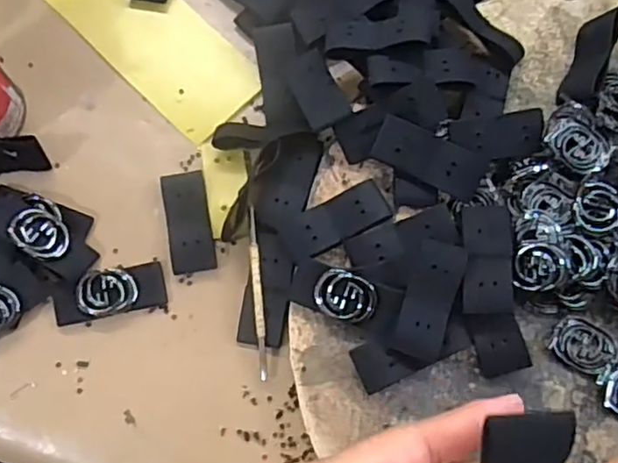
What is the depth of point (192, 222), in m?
0.351
